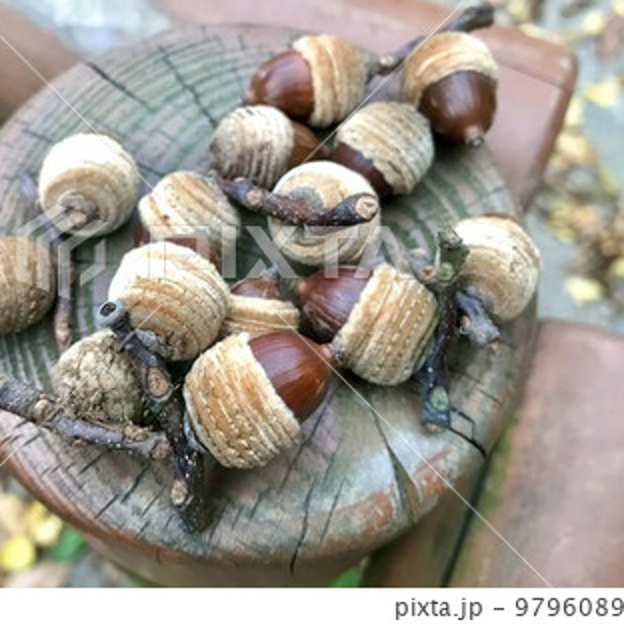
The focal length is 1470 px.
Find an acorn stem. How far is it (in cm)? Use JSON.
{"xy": [165, 419], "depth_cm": 20.4}
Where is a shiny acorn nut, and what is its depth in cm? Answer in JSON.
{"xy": [255, 395], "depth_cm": 20.4}
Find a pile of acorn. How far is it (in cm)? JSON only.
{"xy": [267, 313], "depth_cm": 21.9}
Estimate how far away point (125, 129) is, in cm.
24.9
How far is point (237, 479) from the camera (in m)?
0.22
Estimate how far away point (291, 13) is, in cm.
28.4
